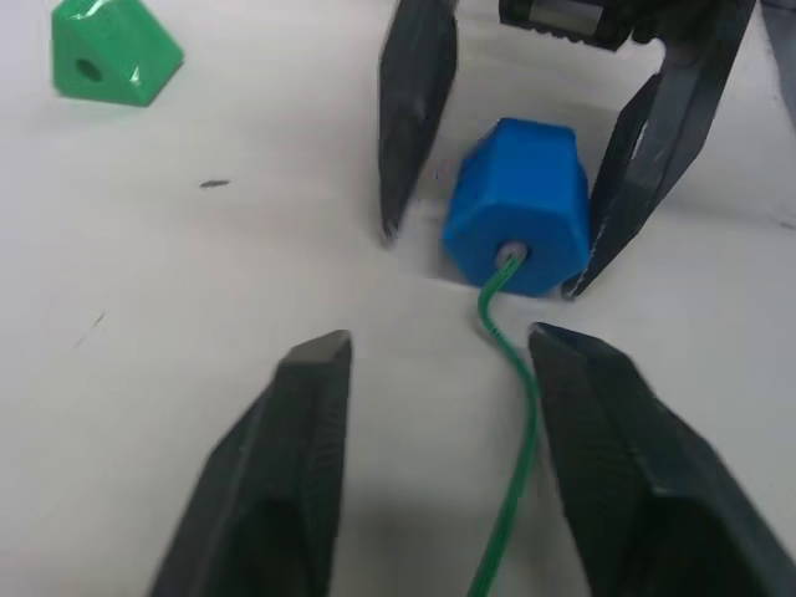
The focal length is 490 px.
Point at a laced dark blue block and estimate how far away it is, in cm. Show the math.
Position in the image: (515, 207)
Edges: (453, 196), (588, 217)
Apparent size = √((588 − 453)² + (217 − 196)²) = 137 px
Real size ≈ 3.0 cm
Depth = focal length × real size / apparent size = 490 × 3.0 / 137 = 10.7 cm
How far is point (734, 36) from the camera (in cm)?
9.9
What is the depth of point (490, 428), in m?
0.097
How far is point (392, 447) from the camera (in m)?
0.094
